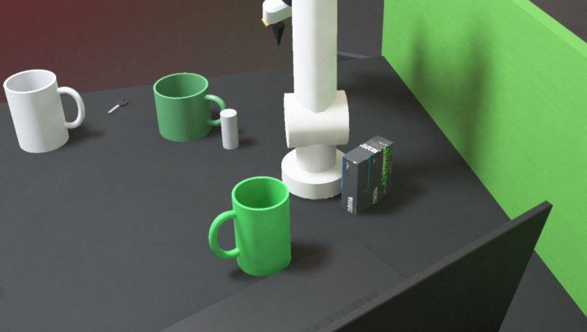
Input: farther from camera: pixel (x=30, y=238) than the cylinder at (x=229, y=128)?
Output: No
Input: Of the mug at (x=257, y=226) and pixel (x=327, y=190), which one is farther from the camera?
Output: Pixel (x=327, y=190)
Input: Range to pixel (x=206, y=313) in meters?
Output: 0.867m
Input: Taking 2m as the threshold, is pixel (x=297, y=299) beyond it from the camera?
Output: No
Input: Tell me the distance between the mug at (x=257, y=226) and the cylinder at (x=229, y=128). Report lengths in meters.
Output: 0.309m
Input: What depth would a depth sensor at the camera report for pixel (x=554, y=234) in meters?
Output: 0.910m
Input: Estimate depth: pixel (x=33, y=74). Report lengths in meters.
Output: 1.193m
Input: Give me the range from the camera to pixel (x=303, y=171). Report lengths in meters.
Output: 1.066m
